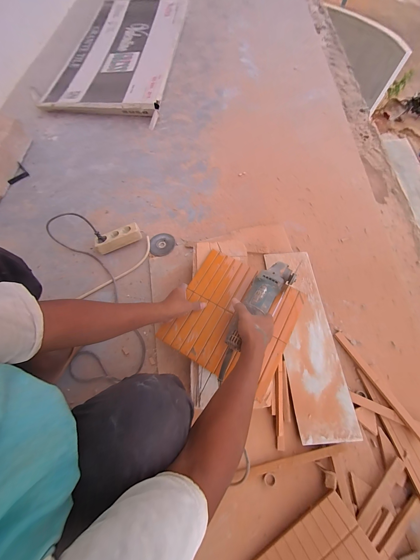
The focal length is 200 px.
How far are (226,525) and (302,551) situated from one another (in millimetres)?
162

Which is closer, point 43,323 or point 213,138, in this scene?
point 43,323

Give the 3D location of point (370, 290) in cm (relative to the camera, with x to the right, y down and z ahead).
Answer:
(54.1, 3.6, 68.7)

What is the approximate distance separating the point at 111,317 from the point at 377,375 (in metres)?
0.71

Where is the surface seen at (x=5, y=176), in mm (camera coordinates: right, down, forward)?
(-857, -435, 855)

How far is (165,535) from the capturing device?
0.611 ft

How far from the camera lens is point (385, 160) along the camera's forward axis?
0.97 metres

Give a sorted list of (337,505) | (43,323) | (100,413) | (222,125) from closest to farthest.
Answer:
(100,413) < (43,323) < (337,505) < (222,125)

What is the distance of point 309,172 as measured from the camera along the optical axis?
899mm

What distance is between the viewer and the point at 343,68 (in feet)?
4.09

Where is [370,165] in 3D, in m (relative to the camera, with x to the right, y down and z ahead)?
(0.770, -0.550, 0.979)

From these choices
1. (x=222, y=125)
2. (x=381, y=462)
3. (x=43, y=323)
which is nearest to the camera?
(x=43, y=323)

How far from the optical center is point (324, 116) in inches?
44.14

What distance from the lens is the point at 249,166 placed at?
905 millimetres

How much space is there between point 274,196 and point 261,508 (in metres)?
0.96

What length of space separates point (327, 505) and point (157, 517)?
483mm

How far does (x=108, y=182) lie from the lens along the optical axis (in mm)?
887

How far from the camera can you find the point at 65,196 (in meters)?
0.84

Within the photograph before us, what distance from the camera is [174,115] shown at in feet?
3.50

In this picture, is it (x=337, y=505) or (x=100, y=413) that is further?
(x=337, y=505)

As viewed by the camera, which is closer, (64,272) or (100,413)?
(100,413)

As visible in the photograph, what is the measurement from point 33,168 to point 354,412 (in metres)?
1.48

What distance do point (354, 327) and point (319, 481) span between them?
1.357 ft
